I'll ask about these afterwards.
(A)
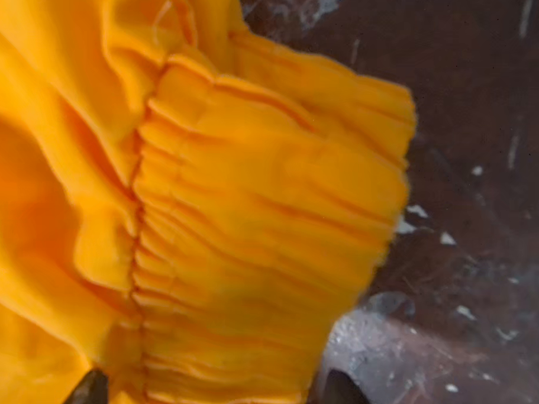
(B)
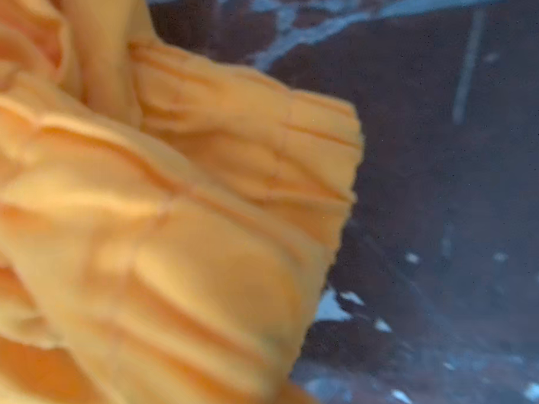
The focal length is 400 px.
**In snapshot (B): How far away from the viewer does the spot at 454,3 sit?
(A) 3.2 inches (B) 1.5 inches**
A

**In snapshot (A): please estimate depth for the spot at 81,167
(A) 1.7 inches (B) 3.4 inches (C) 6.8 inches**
B

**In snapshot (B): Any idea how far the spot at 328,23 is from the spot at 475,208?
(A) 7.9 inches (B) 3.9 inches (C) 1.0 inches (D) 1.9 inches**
D

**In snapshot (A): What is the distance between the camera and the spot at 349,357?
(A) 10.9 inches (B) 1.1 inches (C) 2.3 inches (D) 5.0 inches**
D

